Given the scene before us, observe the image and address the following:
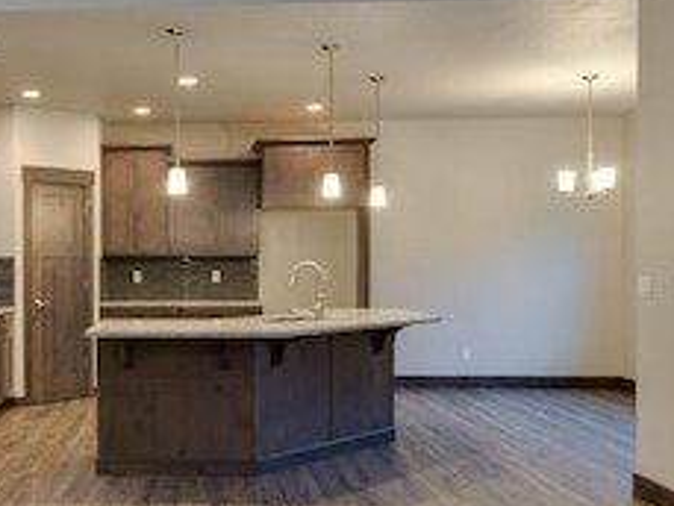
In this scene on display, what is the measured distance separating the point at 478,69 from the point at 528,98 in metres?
1.46

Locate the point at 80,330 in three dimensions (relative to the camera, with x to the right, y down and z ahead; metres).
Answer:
(-2.46, 0.75, 7.51)

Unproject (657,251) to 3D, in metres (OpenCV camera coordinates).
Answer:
(1.61, -0.01, 4.96)

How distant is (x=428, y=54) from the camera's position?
6.11m

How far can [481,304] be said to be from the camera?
8956 millimetres

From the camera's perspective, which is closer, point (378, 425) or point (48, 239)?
point (378, 425)

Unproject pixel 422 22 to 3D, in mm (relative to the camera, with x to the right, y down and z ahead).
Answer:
(450, -1399, 5255)

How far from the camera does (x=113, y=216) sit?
8108 mm

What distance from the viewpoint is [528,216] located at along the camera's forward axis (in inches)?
355

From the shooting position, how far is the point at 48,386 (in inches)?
284

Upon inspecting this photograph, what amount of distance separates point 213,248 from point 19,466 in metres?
3.76

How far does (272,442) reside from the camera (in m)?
5.23

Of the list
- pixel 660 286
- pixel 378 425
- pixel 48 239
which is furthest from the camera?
pixel 48 239

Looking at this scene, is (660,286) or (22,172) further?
(22,172)

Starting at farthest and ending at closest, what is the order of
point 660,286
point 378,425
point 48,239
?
point 48,239 > point 378,425 > point 660,286

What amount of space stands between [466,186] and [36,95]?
175 inches

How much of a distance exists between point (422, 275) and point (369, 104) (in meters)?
1.95

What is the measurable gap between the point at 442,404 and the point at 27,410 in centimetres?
376

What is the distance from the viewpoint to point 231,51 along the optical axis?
565 cm

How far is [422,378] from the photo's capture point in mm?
8876

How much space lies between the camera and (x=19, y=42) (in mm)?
5057

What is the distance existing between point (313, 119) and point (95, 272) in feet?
8.90
